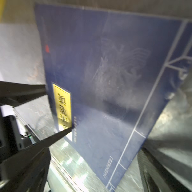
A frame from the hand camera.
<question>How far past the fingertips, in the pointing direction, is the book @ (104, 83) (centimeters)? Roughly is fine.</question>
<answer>2 centimeters in the pointing direction.</answer>
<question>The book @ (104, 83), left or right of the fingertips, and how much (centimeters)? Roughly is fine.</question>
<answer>About 1 centimeter right, I think.</answer>
